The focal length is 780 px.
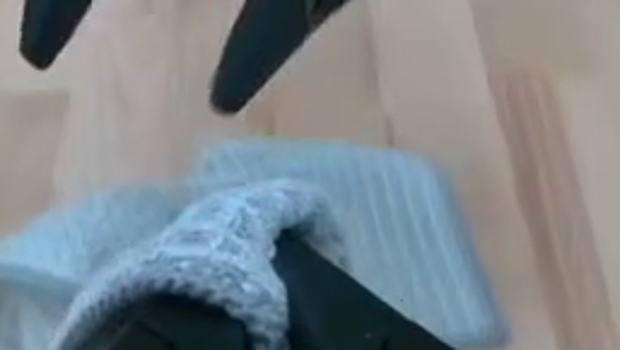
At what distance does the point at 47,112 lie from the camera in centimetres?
33.6

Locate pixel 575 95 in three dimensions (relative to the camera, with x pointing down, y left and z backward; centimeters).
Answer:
(-3.5, -11.1, -35.5)

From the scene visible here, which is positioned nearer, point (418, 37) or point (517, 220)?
point (517, 220)

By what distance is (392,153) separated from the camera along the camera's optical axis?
1.068ft

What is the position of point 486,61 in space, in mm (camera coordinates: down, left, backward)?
(-51, -76, -363)

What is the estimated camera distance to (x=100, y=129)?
333 millimetres

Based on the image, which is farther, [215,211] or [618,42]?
[618,42]

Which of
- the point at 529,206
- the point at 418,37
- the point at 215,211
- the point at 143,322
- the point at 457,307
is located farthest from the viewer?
the point at 418,37

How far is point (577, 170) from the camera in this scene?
0.335 m

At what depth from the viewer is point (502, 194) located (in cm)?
32.7

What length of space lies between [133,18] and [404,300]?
0.611 ft

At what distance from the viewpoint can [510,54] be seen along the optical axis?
0.367m

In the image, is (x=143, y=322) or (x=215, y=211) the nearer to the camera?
(x=143, y=322)

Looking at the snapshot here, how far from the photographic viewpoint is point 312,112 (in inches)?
13.53

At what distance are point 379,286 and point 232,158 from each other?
7.9cm

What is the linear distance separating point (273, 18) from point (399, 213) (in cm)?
13.9

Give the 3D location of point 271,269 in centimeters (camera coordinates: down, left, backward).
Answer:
(1.1, 0.5, -8.9)

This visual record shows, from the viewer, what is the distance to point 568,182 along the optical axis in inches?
13.05

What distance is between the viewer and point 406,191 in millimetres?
314

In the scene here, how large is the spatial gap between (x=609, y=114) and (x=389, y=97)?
0.090 metres

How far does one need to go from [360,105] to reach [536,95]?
0.246 ft

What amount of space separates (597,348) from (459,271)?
0.170 ft

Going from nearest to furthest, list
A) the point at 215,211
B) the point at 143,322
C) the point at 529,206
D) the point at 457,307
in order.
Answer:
the point at 143,322
the point at 215,211
the point at 457,307
the point at 529,206
